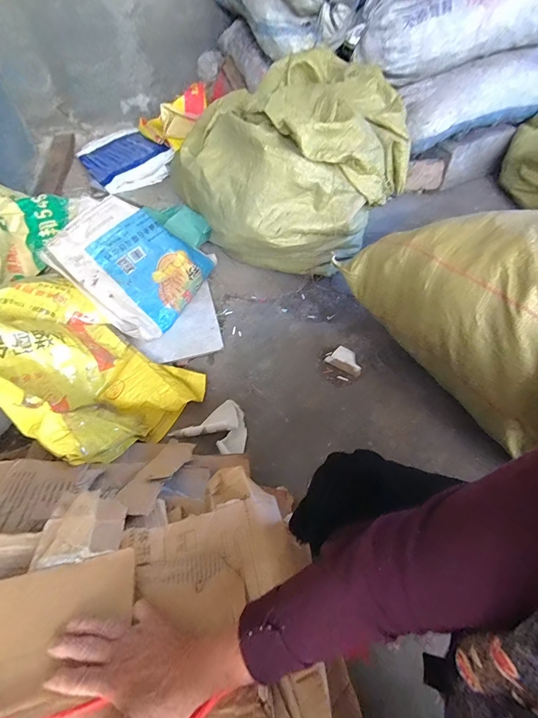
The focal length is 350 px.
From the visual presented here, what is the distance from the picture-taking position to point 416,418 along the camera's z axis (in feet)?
2.960

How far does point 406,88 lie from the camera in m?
1.335

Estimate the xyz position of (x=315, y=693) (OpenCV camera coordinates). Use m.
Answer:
(0.056, 0.401, 0.414)

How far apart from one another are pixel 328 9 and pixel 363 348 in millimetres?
1196

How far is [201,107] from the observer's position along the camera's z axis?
1.758 meters

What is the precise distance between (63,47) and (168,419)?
2.084 m

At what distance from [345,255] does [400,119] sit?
1.513ft

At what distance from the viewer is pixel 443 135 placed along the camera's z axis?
56.24 inches

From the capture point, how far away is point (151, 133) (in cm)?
179.4

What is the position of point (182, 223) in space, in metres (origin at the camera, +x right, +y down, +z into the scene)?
(-0.345, -0.544, 1.381)

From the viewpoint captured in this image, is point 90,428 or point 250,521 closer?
point 250,521

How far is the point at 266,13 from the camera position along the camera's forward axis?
1282 mm

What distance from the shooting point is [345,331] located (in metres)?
1.110

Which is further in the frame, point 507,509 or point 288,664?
point 288,664

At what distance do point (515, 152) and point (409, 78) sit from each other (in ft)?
1.874

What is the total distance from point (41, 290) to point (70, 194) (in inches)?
35.84

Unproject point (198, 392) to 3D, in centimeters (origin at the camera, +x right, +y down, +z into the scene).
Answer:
(-20.0, 9.4, 97.2)

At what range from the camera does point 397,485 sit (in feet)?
1.320

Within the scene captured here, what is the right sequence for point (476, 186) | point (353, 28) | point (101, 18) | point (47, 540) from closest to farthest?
point (47, 540)
point (353, 28)
point (476, 186)
point (101, 18)

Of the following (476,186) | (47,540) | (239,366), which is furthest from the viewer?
(476,186)

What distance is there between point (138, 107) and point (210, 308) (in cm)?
155.1

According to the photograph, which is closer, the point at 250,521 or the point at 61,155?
the point at 250,521

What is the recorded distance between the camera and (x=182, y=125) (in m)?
1.736
